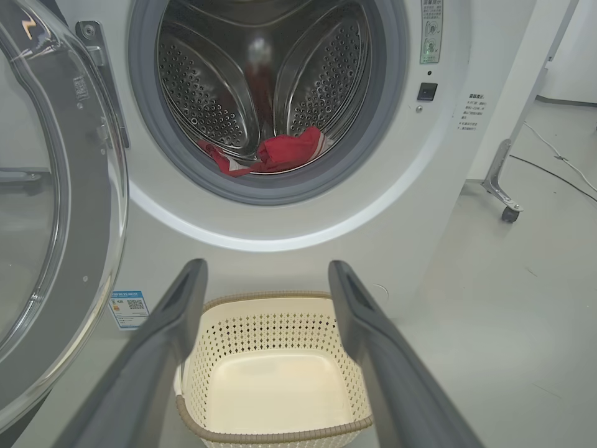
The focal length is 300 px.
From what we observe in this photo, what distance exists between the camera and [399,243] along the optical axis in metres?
0.514

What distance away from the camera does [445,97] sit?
386 millimetres

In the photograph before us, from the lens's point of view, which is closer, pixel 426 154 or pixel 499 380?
pixel 426 154

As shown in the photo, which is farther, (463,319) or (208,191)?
(463,319)

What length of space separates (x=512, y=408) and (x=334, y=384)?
380 mm

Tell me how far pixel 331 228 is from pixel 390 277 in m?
0.176

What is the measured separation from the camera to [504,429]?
551 millimetres

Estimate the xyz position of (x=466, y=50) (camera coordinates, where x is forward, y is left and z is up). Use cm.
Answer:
(35.5, -18.8, 19.4)

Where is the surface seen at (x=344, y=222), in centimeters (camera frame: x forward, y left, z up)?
(47.7, -7.0, 0.2)

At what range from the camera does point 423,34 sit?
1.130 ft

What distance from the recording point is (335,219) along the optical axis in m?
0.476

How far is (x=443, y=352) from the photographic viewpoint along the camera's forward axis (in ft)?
2.155

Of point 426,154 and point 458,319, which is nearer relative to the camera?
point 426,154

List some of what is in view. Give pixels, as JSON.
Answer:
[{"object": "cable", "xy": [591, 196]}]

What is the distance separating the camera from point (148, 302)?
0.518m

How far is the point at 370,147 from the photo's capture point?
418mm

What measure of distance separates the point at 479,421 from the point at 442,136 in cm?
50.8

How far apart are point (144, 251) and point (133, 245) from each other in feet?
0.064
